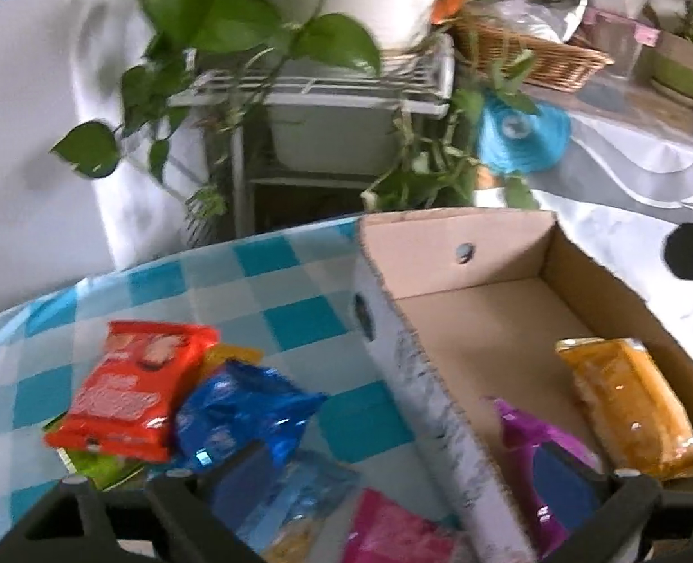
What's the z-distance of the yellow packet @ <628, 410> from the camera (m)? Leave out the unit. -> 0.257
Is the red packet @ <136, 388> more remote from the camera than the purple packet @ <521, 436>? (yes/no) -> Yes.
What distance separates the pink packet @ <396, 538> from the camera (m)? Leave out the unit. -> 0.226
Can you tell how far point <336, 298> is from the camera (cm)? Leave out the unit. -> 41.0
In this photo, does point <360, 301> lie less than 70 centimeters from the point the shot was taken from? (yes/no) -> Yes.
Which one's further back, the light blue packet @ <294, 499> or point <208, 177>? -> point <208, 177>
